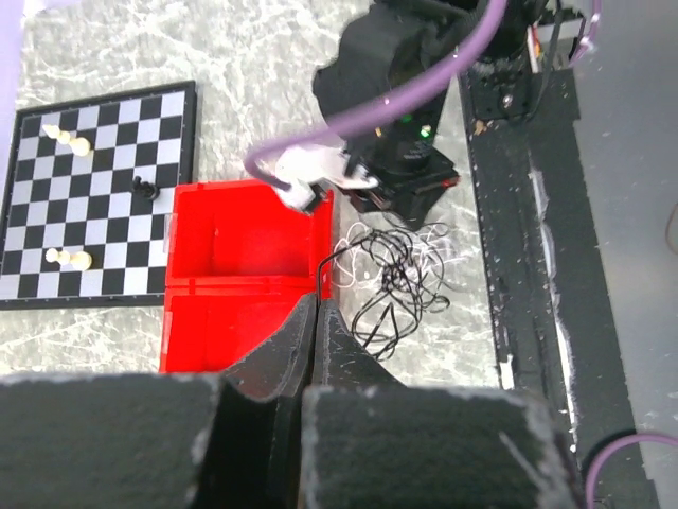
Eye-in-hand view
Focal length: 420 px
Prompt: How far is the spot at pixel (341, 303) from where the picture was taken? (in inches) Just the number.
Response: 19.5

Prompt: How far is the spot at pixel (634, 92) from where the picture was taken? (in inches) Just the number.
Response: 18.0

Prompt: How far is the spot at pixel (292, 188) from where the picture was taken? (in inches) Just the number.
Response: 13.1

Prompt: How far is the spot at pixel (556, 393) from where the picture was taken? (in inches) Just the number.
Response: 16.7

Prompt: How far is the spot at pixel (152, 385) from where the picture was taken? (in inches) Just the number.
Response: 1.3

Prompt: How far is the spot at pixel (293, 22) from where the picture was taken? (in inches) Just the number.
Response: 23.0

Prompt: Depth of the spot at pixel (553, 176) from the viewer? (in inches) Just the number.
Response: 18.2

